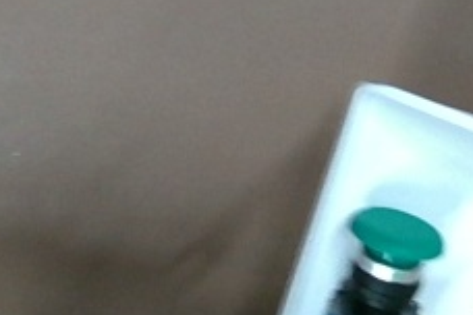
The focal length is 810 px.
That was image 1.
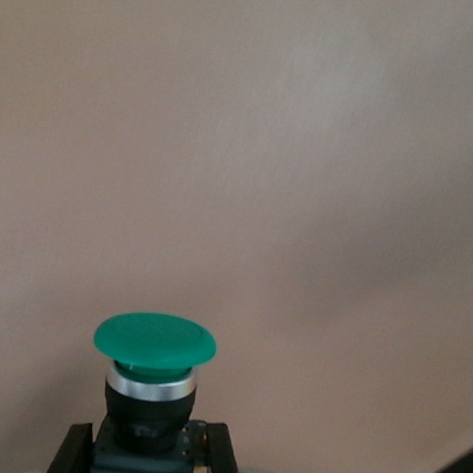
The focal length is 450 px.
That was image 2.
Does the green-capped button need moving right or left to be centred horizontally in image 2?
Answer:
Right.
